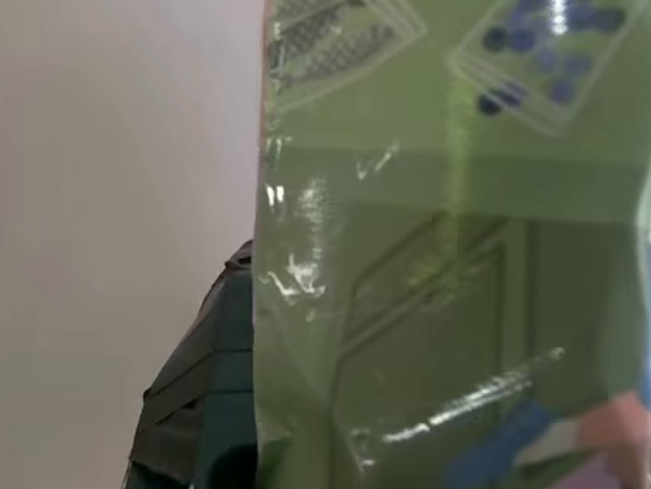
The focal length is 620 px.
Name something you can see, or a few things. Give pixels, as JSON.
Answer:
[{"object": "carton", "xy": [462, 210]}]

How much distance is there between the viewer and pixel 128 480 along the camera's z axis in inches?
2.46

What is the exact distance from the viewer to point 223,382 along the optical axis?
65 mm

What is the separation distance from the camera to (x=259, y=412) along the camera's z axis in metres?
0.063

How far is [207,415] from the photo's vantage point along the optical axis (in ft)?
0.203
